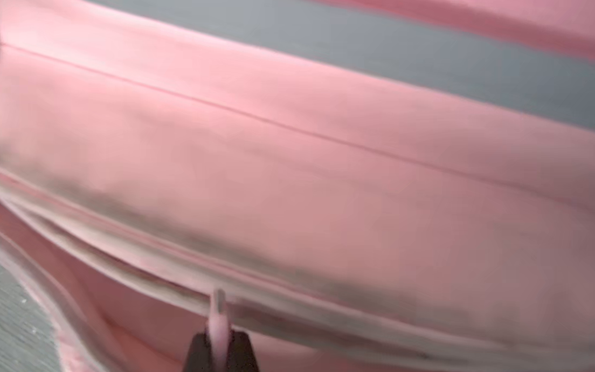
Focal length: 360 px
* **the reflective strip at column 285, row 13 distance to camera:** 7cm
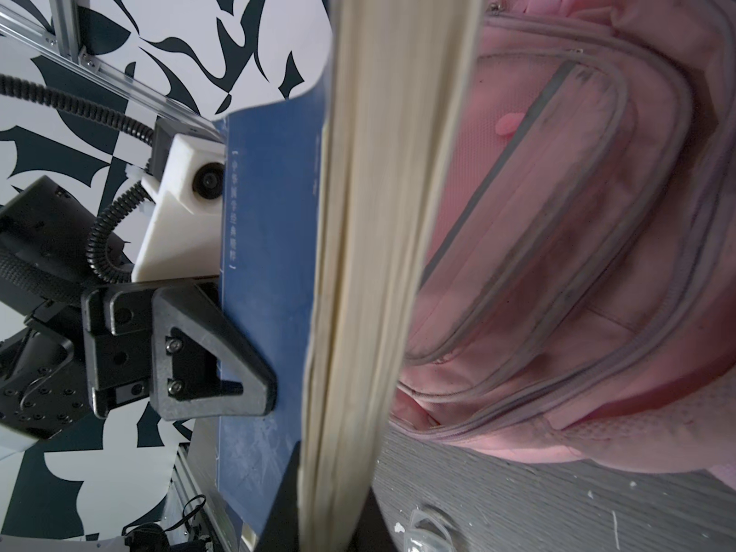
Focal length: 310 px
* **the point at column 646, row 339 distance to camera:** 14cm
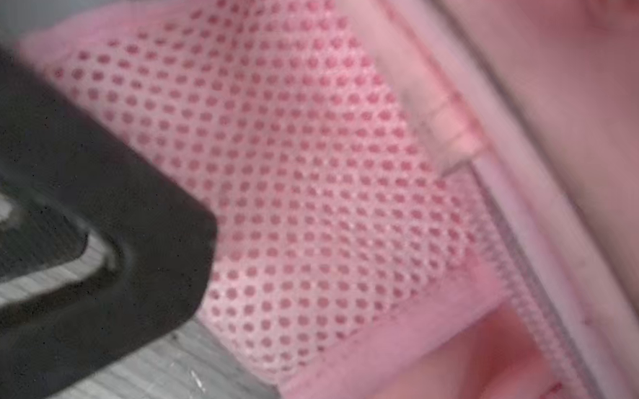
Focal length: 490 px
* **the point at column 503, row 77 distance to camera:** 7cm
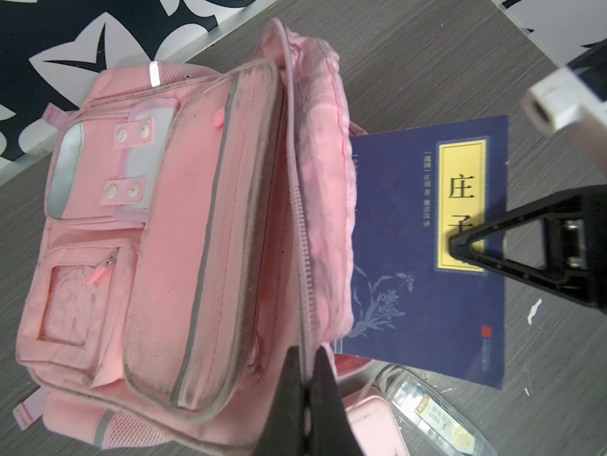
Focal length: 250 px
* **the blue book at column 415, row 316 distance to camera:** 20cm
